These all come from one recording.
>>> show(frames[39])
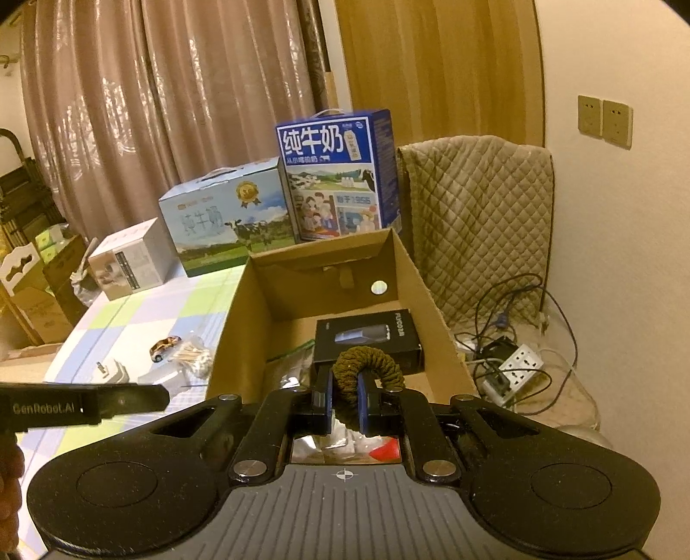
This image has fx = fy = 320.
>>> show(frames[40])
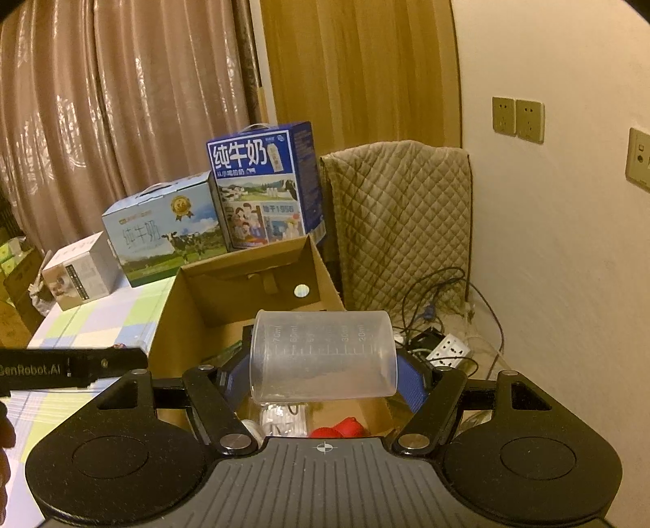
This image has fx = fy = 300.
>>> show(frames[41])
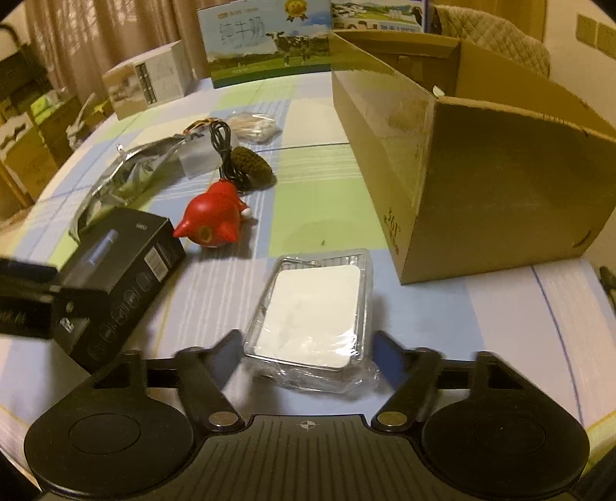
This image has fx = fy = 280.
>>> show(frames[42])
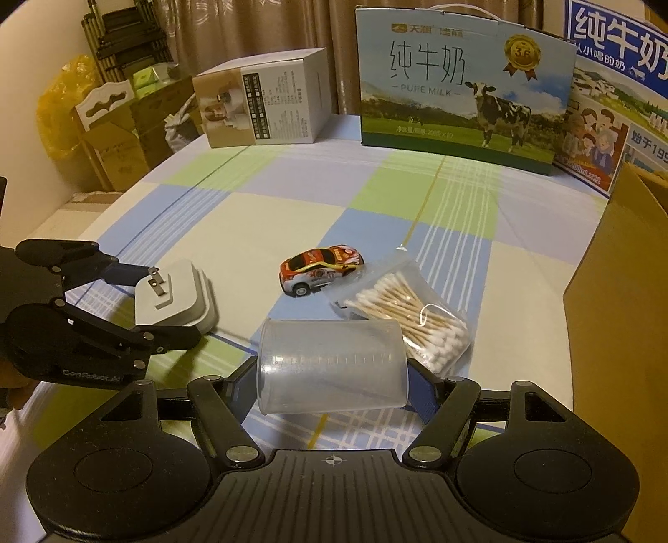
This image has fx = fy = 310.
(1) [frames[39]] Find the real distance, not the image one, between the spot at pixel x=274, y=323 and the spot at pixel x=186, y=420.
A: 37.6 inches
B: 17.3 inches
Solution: B
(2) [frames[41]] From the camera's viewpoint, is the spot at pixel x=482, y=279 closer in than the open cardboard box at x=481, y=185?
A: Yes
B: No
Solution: B
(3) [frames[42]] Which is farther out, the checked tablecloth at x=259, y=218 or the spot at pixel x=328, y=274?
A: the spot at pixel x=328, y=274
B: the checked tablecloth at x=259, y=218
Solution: B
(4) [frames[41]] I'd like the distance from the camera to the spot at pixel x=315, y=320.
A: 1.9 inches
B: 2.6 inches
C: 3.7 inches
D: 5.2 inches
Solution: D
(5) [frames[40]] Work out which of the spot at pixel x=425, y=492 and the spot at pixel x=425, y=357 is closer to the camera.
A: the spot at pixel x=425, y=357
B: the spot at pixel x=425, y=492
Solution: B
